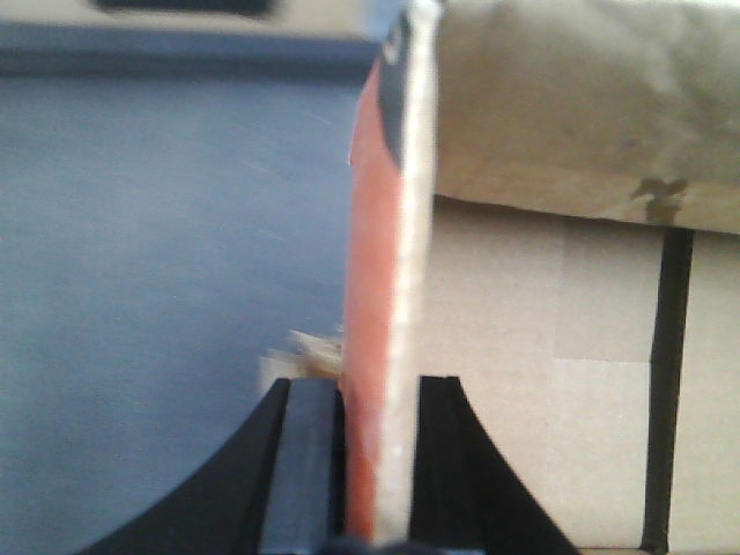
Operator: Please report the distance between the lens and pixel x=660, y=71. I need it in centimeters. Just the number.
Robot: 12.6
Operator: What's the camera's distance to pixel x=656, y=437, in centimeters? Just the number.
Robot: 27.1
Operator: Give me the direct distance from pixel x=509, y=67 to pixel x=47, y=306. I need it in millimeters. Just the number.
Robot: 539
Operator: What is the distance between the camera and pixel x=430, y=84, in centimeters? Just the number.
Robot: 9.2
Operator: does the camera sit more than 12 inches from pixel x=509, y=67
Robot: No.
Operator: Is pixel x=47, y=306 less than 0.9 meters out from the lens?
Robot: Yes.
